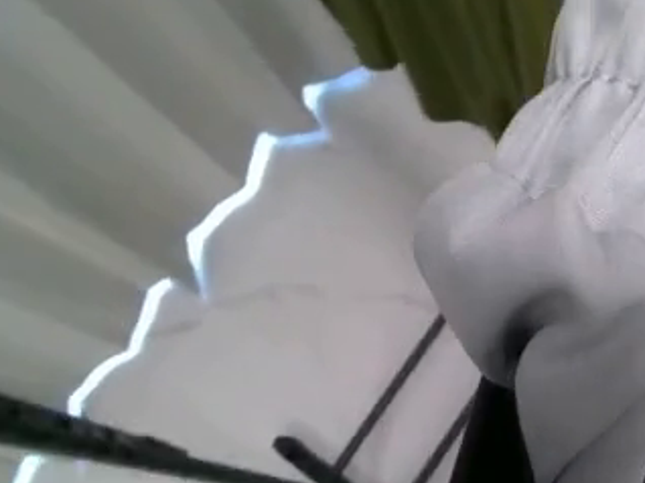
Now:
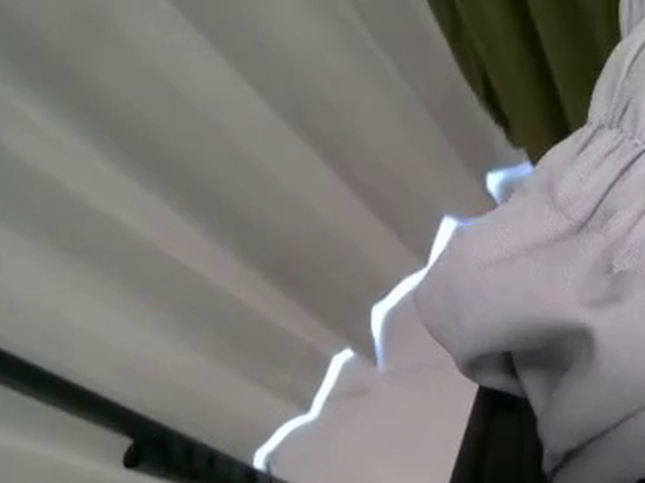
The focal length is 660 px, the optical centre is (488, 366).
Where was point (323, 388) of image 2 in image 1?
[141, 324]
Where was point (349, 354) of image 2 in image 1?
[168, 285]
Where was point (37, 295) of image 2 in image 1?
out of view
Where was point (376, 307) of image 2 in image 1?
[192, 233]
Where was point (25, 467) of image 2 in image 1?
out of view
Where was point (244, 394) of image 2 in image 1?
[48, 336]
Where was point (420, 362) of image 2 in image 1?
[249, 291]
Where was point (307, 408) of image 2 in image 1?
[125, 346]
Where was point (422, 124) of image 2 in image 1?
[229, 32]
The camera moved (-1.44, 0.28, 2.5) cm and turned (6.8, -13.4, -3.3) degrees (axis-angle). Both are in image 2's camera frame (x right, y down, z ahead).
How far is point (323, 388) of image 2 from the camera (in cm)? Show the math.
In image 1: (141, 324)
Lens distortion: small
With the camera's turn undone = (141, 324) rotated by (-6.8, 13.4, 3.3) degrees = (320, 389)
Parallax in x = 320 - 323 = -3 px, too small to triangulate
Depth by eye ≈ 149.2 cm
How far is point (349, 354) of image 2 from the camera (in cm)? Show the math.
In image 1: (168, 285)
Lens distortion: small
With the camera's turn undone = (168, 285) rotated by (-6.8, 13.4, 3.3) degrees = (346, 355)
Parallax in x = 346 - 349 = -3 px, too small to triangulate
Depth by eye ≈ 145.9 cm
